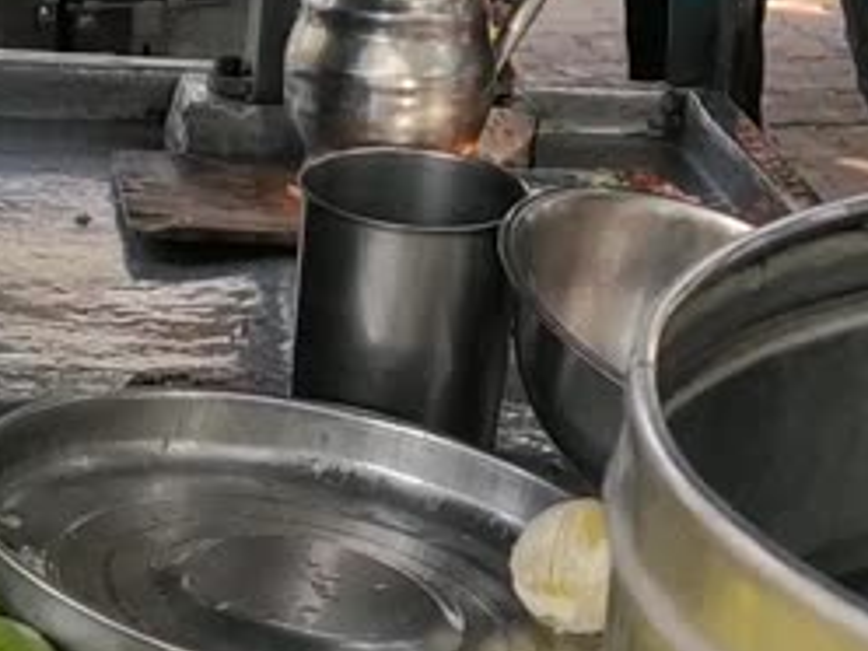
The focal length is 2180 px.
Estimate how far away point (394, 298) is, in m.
1.681
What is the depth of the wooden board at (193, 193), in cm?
226.3
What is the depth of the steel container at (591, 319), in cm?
177.2
